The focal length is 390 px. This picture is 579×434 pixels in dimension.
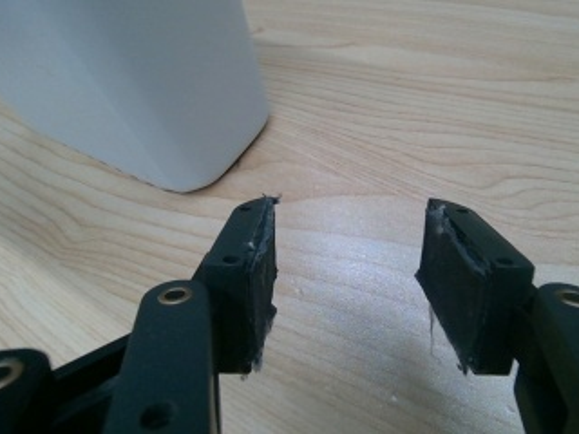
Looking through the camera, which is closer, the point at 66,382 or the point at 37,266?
the point at 66,382

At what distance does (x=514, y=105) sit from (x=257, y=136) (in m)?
0.12

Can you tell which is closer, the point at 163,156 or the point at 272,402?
the point at 272,402

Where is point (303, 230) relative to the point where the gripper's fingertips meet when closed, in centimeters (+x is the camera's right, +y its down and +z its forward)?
(-1.1, -0.1, 4.7)

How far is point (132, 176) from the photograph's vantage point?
19.3cm

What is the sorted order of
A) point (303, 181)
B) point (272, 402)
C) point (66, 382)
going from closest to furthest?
1. point (66, 382)
2. point (272, 402)
3. point (303, 181)

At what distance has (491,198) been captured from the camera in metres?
0.15

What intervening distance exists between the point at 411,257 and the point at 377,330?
3.0 cm

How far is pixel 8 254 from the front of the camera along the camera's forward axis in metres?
0.18

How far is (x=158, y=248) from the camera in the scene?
0.553 feet

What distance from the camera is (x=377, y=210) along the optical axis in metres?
0.16

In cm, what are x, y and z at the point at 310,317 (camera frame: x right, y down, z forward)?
(0.8, 3.5, 13.7)

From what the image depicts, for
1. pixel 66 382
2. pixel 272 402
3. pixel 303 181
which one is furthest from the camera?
pixel 303 181

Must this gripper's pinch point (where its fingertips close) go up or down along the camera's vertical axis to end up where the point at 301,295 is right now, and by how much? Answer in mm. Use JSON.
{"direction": "down", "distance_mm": 22}

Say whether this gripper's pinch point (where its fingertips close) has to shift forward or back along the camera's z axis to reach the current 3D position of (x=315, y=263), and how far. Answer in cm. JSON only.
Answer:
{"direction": "forward", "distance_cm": 3.8}

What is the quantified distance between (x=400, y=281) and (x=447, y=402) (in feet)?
0.14

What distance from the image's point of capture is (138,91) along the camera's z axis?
138 mm

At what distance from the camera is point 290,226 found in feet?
0.53

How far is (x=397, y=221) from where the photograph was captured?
15.2 cm

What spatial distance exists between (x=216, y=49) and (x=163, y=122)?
0.03m

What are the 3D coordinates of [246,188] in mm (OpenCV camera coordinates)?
(-19, -13, 177)

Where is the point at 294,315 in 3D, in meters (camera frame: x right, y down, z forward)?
(0.002, 0.035, 0.139)

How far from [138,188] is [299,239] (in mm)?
86

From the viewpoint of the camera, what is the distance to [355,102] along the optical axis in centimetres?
19.6

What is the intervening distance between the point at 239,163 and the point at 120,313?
0.08 meters

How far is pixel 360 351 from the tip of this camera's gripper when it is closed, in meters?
0.04
